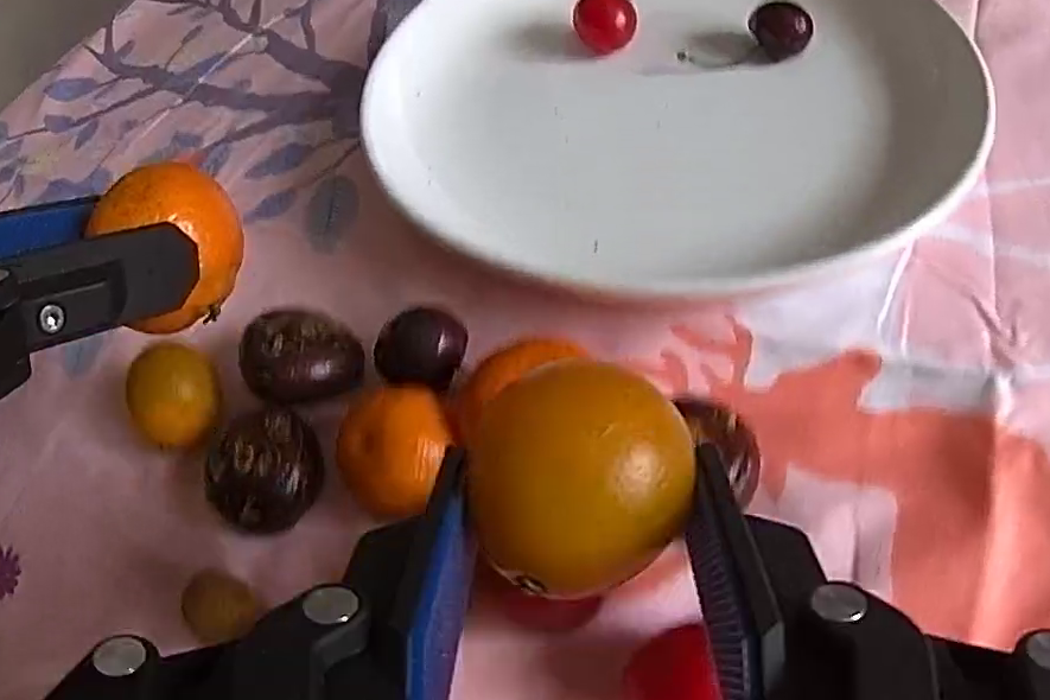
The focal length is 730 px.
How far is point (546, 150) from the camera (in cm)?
28.8
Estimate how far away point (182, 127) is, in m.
0.357
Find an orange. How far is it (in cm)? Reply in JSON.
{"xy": [583, 476], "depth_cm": 10.2}
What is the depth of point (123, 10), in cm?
47.2
